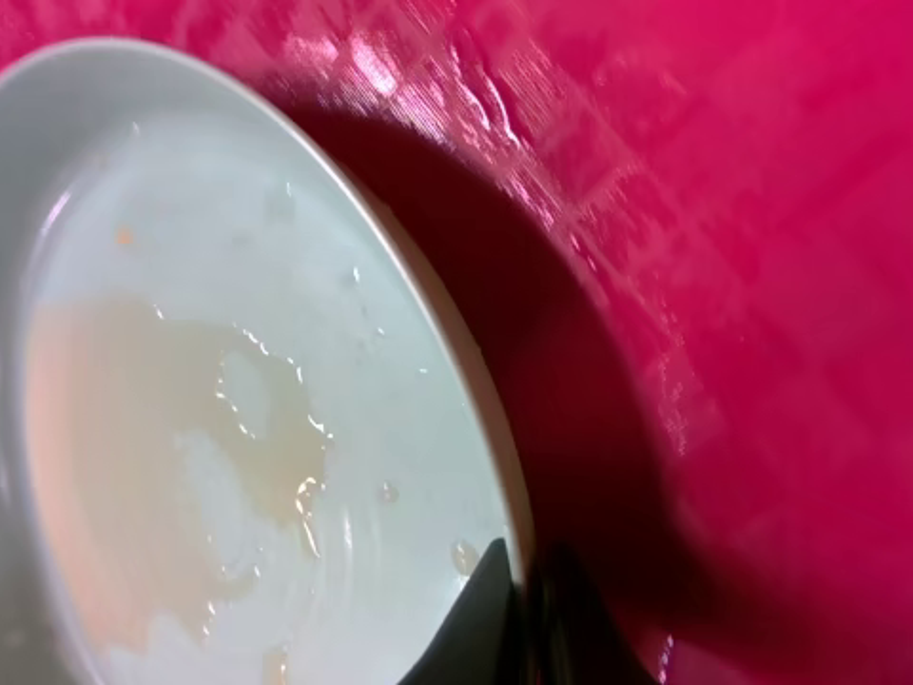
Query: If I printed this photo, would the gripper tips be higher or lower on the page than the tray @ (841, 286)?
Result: lower
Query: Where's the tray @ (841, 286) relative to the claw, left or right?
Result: right
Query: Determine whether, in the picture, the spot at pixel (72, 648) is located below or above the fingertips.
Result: below
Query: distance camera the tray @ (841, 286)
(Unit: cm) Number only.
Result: 7.7
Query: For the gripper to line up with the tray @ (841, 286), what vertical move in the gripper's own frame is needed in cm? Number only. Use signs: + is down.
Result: -4.5
